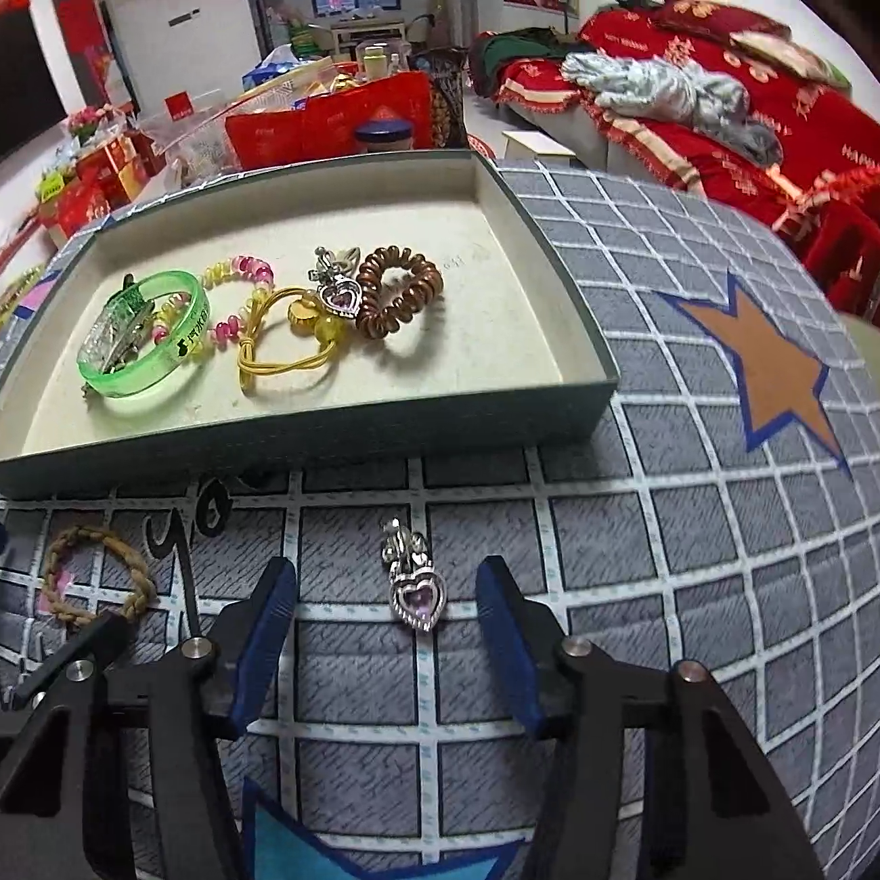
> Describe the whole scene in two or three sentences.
A two-jawed gripper with blue pads reaches over a table covered in a gray checked cloth with star shapes, with a small silver heart-shaped trinket between its jaws. Beyond it is a shallow open box holding colorful bracelets, hair ties and other small accessories. The room behind is cluttered with bags and packages, and there is a seat or bed draped in red fabric.
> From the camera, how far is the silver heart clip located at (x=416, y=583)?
4.9 inches.
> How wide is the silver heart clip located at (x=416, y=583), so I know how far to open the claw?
0.6 inches.
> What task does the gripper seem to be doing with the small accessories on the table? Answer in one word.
Sorting
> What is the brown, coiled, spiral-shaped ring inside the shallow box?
A spiral hair tie
